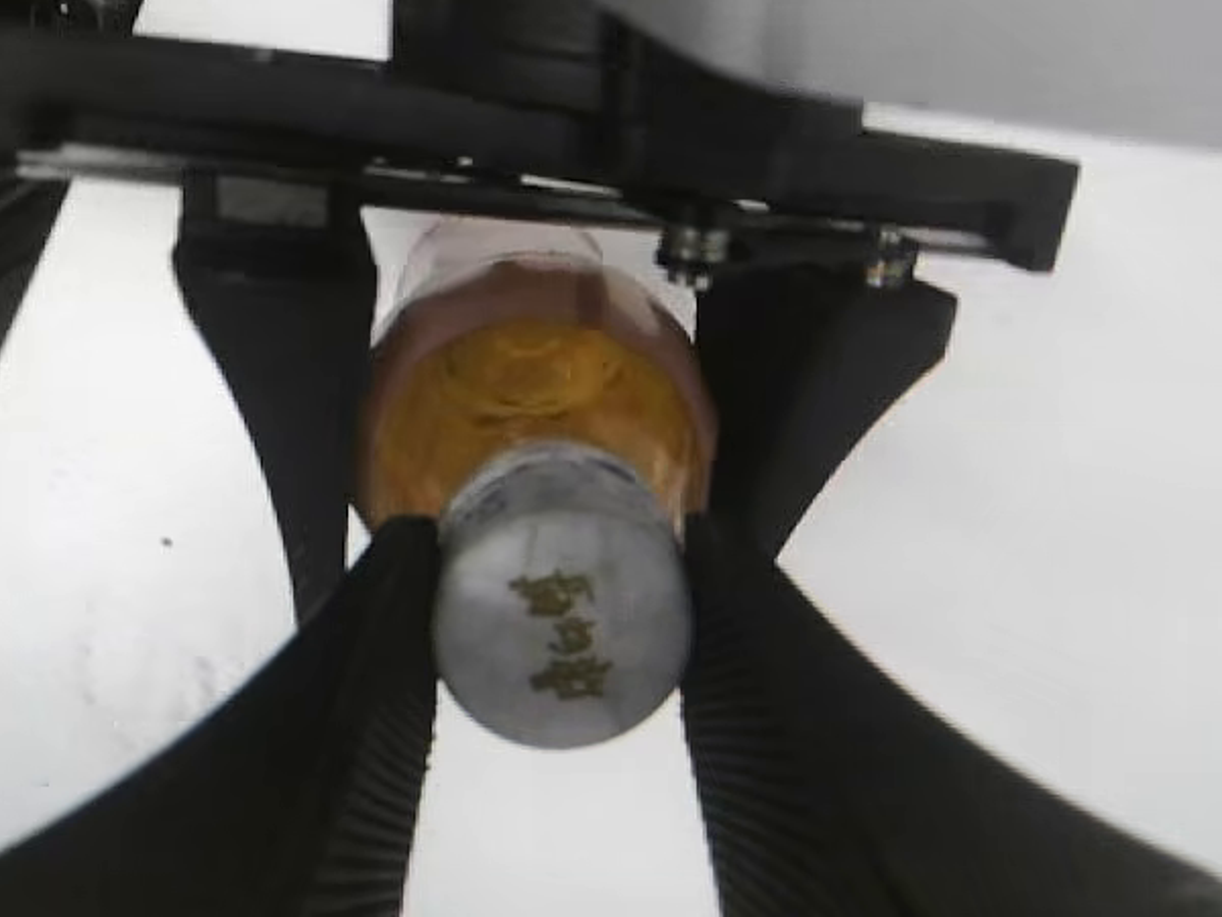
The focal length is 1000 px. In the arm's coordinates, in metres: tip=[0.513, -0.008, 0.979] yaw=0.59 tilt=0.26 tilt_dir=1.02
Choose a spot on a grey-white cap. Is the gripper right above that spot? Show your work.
Grey-white cap: pixel (567, 622)
Going straight down, the gripper lands at: (565, 600)
Gap right in the picture ≈ -0.002 m
Gap up in the picture ≈ 0.005 m (as if seen from straight overhead; perspective puts the point's pixel below the landing spot)
Picture right, in the arm's axes = (cos(yaw), sin(yaw)) = (cos(0.59), sin(0.59)) = (0.831, 0.556)
Picture up, in the arm's axes = (-sin(yaw), cos(yaw)) = (-0.556, 0.831)
Move = gap right · picture right + gap up · picture up = -0.002 · (0.831, 0.556) + 0.005 · (-0.556, 0.831) = (-0.004, 0.003) m
Goal = tip + move = (0.513, -0.008) + (-0.004, 0.003) = (0.509, -0.005) m
Distance to move = √((-0.004)² + 0.003²) = 0.005 m
Lined up (within 0.02 m)? 0.005 < 0.02, so yes
